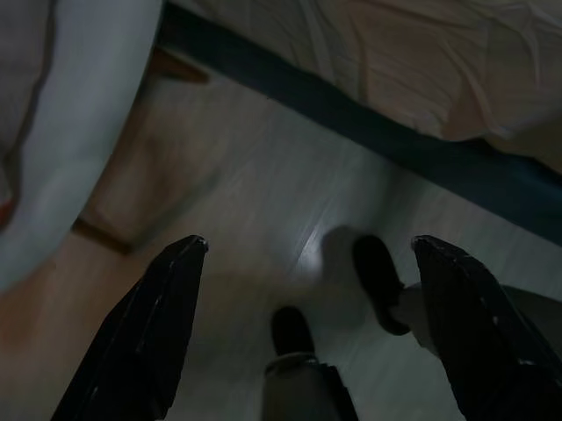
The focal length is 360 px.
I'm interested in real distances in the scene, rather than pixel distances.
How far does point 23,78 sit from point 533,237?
826 millimetres

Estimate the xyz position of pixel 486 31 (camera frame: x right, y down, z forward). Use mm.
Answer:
(165, -145, 294)

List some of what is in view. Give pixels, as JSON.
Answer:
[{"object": "chair seat", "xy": [79, 166]}]

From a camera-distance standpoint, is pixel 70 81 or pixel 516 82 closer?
pixel 70 81

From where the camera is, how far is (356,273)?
2.253 ft

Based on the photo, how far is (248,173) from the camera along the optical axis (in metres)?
0.68

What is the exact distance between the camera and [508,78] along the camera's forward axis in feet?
1.07

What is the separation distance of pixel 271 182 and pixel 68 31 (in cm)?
49.2

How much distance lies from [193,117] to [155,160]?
0.11 meters

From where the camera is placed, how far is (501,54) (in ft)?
1.01

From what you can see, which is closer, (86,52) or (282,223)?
(86,52)

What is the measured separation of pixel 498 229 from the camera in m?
0.70

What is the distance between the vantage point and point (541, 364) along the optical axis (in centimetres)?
6.3

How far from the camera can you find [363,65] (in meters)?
0.40

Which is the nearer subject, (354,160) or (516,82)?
(516,82)

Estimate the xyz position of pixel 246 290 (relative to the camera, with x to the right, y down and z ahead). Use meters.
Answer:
(-0.073, 0.156, 0.670)

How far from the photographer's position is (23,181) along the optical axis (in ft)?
0.70

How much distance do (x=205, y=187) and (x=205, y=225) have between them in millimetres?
72
